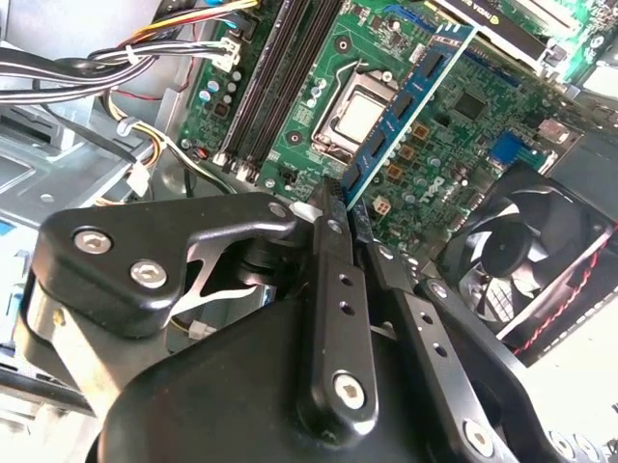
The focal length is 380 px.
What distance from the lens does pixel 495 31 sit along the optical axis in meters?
0.196

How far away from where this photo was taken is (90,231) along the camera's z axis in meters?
0.076

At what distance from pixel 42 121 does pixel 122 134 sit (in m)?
0.085

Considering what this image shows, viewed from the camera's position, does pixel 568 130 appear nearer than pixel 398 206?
Yes

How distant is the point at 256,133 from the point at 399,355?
0.233 meters

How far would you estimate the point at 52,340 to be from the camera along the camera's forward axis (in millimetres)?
78

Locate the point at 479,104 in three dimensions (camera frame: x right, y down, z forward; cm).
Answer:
(12.7, -9.2, 28.2)

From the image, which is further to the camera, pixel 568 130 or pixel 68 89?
pixel 568 130

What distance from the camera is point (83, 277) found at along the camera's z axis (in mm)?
68

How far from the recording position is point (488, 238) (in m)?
0.248

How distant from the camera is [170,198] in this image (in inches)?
13.04

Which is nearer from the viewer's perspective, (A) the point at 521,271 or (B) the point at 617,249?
(B) the point at 617,249

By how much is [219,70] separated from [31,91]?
0.374ft

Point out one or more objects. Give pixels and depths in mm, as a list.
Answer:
- motherboard [463, 145]: 299 mm
- ram [410, 96]: 142 mm

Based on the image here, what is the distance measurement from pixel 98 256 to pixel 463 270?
24.4 cm

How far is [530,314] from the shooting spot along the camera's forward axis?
0.649ft

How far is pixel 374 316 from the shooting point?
0.107 meters

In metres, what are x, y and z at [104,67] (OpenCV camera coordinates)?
(-0.118, -0.094, 0.221)
